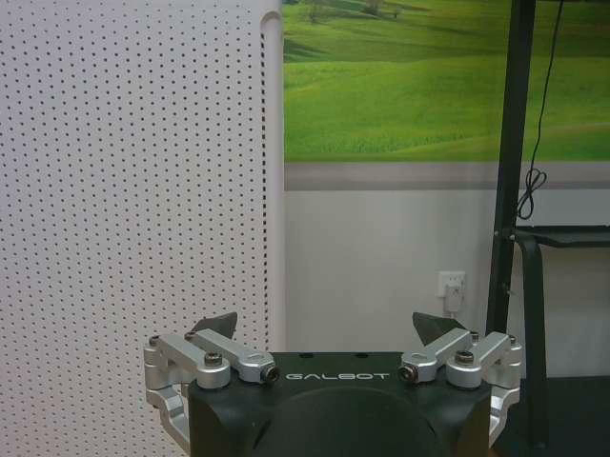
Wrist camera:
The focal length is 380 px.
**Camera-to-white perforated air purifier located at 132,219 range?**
59.7 centimetres.

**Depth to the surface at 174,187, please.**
59.1 centimetres.

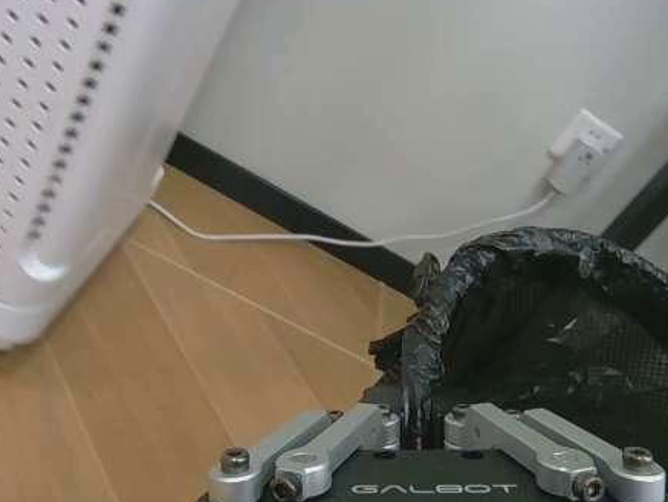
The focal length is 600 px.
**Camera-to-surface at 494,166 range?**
95.0 centimetres.

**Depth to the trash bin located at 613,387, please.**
28.1 centimetres.

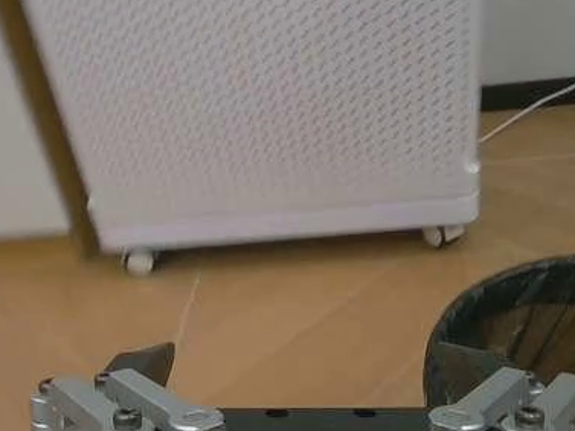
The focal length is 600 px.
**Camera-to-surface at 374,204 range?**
82.9 centimetres.

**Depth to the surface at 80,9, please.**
71.5 centimetres.

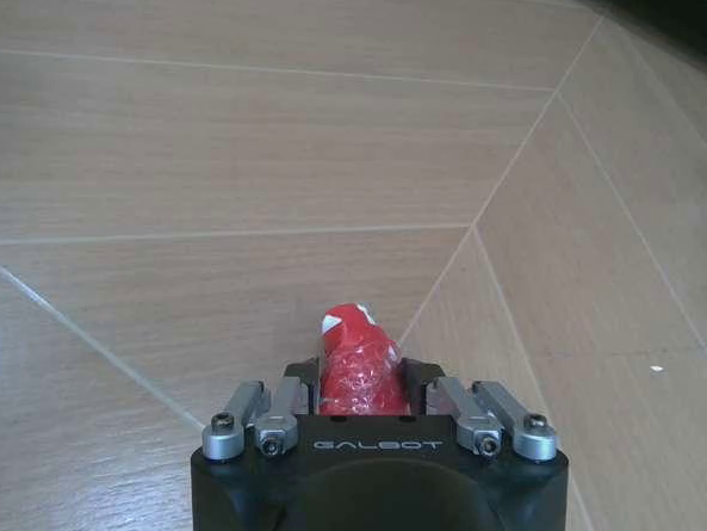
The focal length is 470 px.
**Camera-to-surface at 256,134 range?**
30.5 centimetres.

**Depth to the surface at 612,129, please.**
41.9 centimetres.

